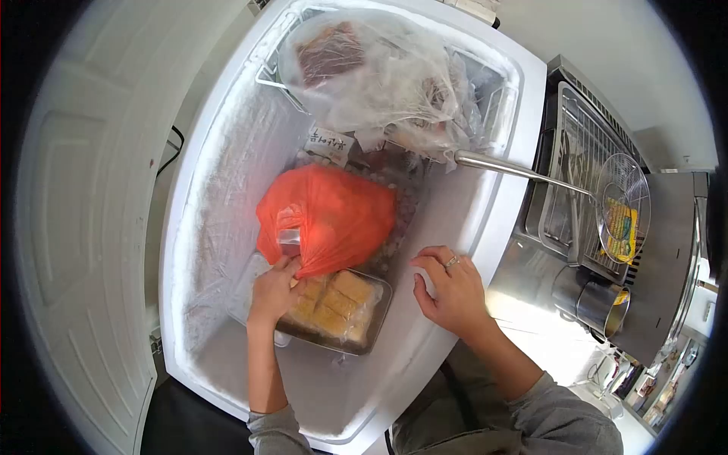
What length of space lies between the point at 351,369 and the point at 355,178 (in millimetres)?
499

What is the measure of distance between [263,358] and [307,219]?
26.0cm

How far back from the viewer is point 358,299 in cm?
49.8

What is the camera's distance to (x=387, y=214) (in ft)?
1.69

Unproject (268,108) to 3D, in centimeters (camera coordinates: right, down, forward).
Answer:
(-19.5, -22.7, 37.7)

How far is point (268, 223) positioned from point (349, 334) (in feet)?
1.00

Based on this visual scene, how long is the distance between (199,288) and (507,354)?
55.5 cm

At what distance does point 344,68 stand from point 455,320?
1.171ft

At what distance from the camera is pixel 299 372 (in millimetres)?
601

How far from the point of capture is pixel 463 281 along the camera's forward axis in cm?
26.3

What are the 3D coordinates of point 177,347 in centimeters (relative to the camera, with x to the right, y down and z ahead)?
(-40.4, 25.7, 31.0)

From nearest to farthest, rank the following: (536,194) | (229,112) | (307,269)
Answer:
1. (229,112)
2. (536,194)
3. (307,269)

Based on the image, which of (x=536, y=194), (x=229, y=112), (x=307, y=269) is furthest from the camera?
(x=307, y=269)

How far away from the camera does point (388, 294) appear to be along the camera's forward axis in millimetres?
547

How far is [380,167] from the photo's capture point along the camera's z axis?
2.431 feet

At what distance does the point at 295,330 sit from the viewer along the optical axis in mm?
495

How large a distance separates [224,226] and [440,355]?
46.3 cm

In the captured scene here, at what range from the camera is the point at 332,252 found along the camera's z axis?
0.45 meters

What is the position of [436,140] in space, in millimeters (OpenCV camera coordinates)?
(89, -114, 287)

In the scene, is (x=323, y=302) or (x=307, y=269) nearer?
(x=307, y=269)

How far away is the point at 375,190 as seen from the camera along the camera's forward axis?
1.612ft

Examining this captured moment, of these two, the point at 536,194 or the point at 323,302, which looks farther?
the point at 323,302

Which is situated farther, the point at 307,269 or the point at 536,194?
the point at 307,269
